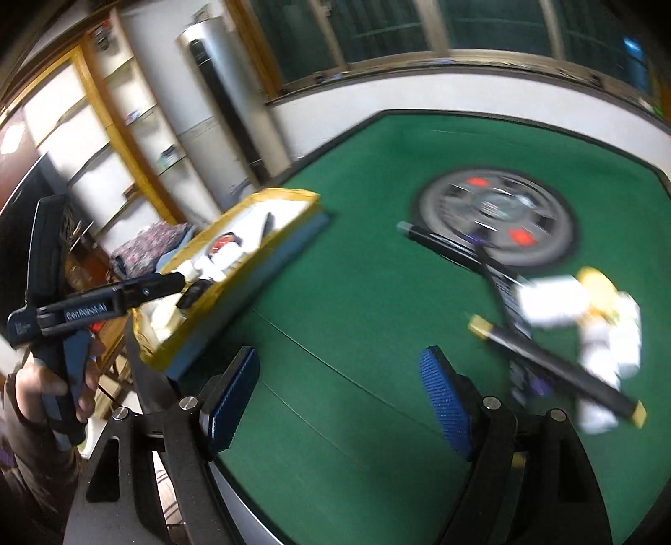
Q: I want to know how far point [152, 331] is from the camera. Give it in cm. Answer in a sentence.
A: The depth is 28.7 cm.
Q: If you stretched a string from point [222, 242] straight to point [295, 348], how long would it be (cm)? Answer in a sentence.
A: It's about 24.7 cm.
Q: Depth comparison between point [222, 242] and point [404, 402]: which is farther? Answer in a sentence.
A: Point [222, 242] is farther.
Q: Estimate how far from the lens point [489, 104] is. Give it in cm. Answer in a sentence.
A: I'd estimate 84.7 cm.
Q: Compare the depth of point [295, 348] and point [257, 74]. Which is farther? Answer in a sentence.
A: Point [257, 74] is farther.
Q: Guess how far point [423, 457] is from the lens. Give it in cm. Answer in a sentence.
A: I'd say 13.2 cm.
